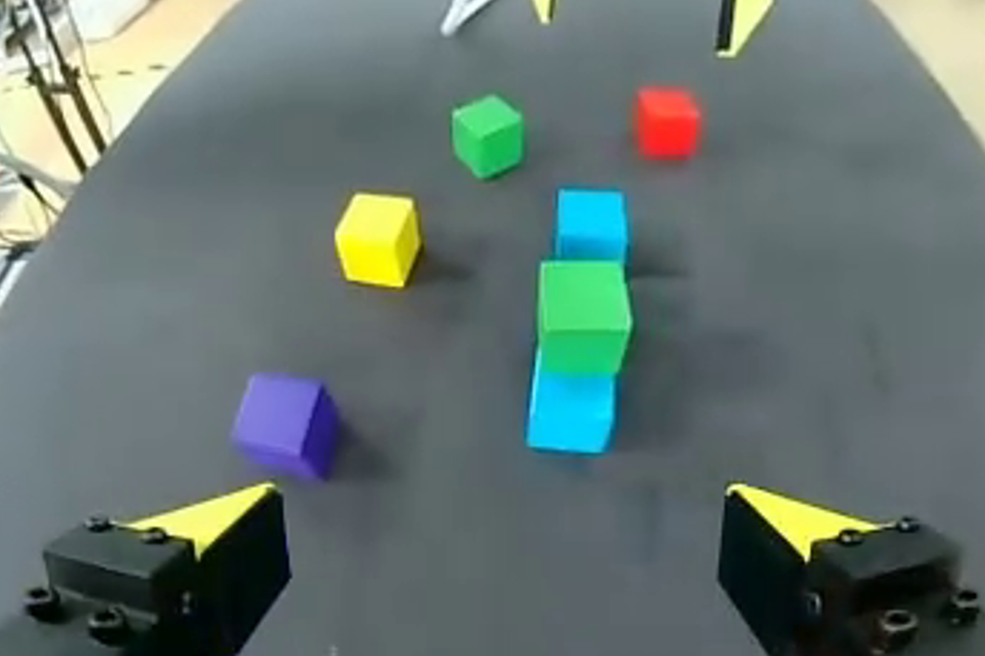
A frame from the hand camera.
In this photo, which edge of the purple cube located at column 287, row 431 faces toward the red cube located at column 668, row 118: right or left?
Right.
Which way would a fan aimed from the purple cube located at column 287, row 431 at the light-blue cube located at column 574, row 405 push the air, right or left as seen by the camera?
Right.
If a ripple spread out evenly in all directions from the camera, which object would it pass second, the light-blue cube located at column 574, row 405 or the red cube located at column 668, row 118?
The red cube.
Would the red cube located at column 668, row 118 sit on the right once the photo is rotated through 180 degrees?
No.
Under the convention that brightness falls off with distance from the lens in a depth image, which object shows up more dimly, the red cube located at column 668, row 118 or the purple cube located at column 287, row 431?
The red cube.
